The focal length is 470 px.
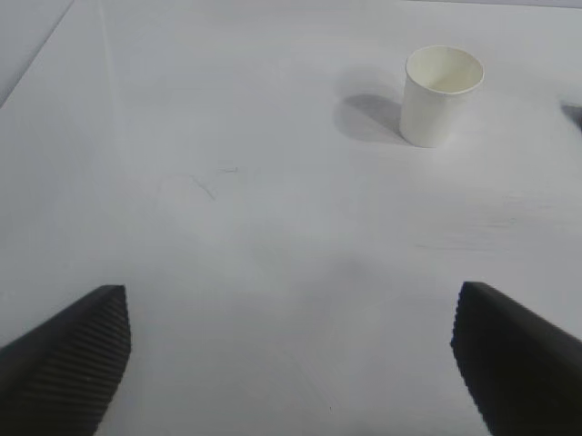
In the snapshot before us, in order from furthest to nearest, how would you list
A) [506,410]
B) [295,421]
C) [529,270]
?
1. [529,270]
2. [295,421]
3. [506,410]

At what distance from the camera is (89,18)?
637 millimetres

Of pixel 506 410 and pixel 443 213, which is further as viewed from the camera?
pixel 443 213

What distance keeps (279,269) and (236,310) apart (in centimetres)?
5.2

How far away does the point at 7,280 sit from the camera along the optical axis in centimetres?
40.4

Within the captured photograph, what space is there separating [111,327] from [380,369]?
0.946 ft

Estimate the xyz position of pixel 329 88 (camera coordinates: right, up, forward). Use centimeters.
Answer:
(3.9, 13.9, 56.0)

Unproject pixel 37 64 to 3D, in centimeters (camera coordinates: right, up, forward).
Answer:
(-31.6, 17.1, 57.7)

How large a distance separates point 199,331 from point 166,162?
0.19 m

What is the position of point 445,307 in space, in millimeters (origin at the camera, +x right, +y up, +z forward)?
(123, -85, 391)

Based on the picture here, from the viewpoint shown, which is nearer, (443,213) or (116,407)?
(116,407)

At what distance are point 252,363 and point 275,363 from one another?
1.8cm

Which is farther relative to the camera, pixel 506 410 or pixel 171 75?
pixel 171 75

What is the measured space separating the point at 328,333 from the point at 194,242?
14.7 cm

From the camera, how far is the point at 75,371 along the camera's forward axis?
3.78 inches

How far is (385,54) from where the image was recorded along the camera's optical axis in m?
0.60

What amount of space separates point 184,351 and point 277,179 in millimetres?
190

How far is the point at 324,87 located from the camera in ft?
1.84

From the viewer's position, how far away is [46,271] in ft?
1.34

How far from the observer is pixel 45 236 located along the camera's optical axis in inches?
16.96

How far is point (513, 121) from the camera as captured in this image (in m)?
0.53

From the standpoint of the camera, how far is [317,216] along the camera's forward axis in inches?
17.62

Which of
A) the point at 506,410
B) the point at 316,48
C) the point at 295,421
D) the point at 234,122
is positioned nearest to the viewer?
the point at 506,410
